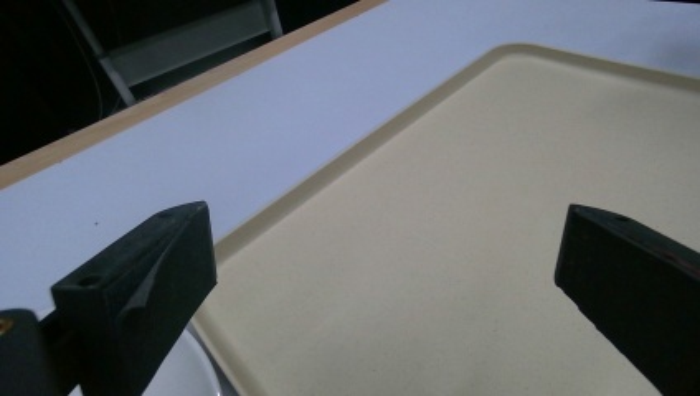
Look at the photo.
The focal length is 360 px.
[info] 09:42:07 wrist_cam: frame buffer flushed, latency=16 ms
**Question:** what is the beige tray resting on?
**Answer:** a white tabletop

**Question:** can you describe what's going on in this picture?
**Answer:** a robot gripper with two dark jaws is open above a beige tray on a white table with a wooden edge. the tray looks empty, and part of a round white item shows near the left jaw. the background past the table is mostly dark.

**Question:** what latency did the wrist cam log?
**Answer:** the log shows a latency of 16 ms.

**Question:** Are the camera and the point @ [197, 373] separated by more than 40 cm? Yes or no?
**Answer:** no

**Question:** How far away does the spot at pixel [441, 264] sit from the point where this was shot? A rough figure will do.
**Answer:** 20 cm

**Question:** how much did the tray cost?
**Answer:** i can't tell the price of the tray from a photo.

**Question:** Is the spot at pixel [444, 45] nearer to the camera than the tray @ [461, 205], or the other way round?
**Answer:** the tray @ [461, 205]

